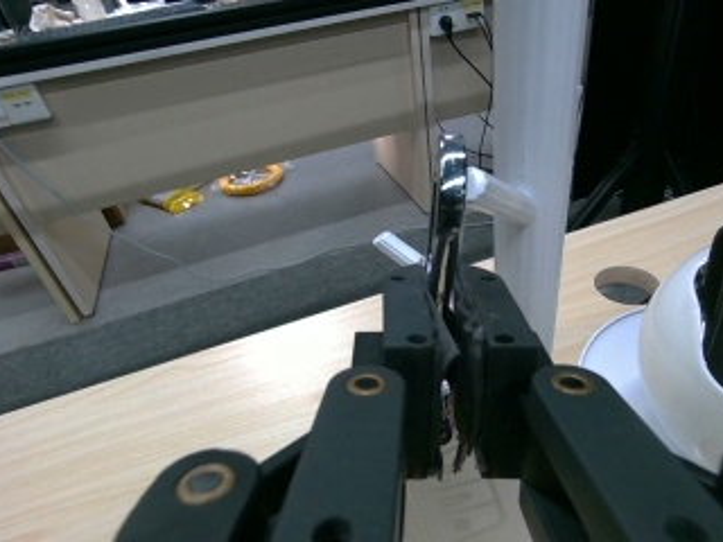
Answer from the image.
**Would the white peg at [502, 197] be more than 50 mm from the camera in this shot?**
Yes.

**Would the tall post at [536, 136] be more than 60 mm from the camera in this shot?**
Yes.

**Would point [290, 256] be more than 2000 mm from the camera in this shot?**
No.

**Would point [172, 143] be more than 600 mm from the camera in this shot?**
Yes.

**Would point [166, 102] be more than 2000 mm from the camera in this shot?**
No.

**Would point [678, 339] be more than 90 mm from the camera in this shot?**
Yes.

